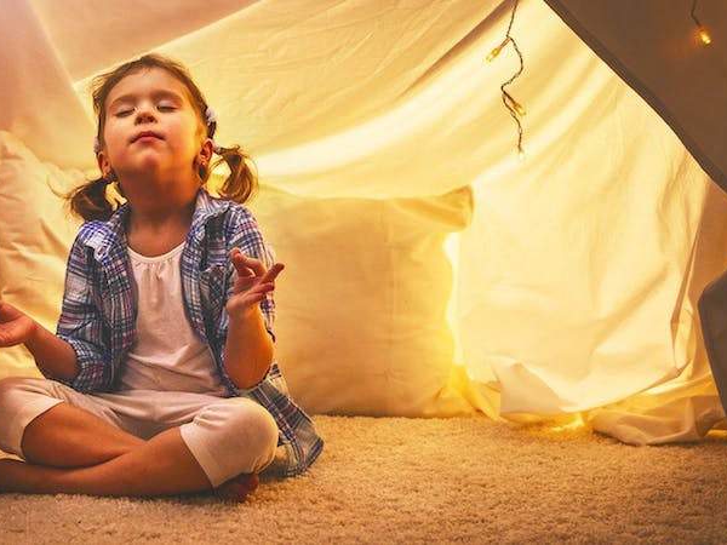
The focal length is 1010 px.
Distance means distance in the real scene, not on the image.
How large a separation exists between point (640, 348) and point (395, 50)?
2.22 ft

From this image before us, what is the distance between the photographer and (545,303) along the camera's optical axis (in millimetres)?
1892

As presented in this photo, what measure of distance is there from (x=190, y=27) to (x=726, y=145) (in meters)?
0.87

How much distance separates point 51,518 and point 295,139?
0.97 meters

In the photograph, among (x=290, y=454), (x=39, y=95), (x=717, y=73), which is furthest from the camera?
(x=39, y=95)

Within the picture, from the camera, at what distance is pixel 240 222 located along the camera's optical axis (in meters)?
1.54

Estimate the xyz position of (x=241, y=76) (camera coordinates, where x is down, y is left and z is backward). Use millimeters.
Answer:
(-353, 220, -1823)

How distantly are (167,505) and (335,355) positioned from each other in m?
0.67

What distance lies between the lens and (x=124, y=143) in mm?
1527

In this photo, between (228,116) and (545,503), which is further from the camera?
(228,116)

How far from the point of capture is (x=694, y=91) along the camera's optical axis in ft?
3.78

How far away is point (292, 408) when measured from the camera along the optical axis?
60.4 inches

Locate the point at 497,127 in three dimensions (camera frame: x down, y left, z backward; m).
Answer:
(-0.28, -0.25, -1.92)

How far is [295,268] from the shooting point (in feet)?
6.34

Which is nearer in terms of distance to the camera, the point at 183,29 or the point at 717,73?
the point at 717,73

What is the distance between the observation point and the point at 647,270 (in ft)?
5.86

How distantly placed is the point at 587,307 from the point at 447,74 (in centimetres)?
50

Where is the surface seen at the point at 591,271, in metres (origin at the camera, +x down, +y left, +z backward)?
(0.00, -0.42, -1.86)

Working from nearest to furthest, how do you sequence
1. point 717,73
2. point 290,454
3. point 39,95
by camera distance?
point 717,73 → point 290,454 → point 39,95

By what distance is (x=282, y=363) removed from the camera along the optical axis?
1.91 m

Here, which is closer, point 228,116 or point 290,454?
point 290,454

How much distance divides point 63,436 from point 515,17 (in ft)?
3.29

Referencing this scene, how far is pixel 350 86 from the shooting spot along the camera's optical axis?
183 centimetres
